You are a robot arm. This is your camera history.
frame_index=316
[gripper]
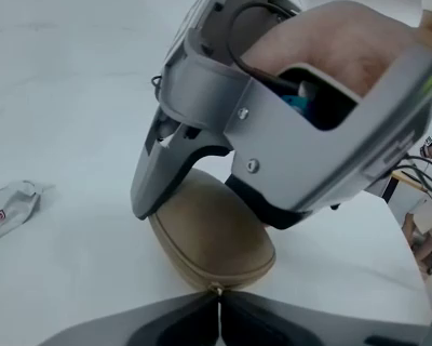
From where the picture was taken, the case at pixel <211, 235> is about 3.6 inches away.
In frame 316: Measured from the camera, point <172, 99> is 4.1 inches away.
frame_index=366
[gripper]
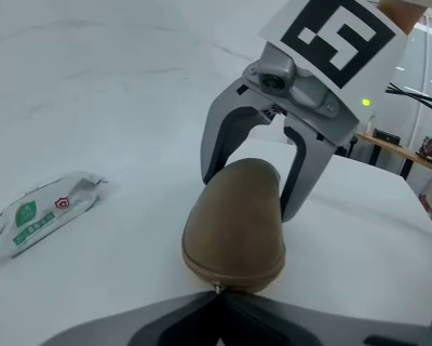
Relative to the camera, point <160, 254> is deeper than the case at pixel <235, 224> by 0.9 inches.
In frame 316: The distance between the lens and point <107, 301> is 3.2 inches.
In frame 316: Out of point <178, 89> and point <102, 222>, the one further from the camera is point <102, 222>.
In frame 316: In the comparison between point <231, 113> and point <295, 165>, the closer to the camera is point <295, 165>.
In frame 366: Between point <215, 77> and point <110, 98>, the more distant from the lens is point <215, 77>.
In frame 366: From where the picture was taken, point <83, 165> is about 10.5 inches away.
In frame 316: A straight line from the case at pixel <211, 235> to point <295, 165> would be 2.4 inches long.
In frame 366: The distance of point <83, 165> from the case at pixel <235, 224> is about 12.3 inches.
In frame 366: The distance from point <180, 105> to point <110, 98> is 6.8 inches.
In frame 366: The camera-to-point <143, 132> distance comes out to 13.9 inches.
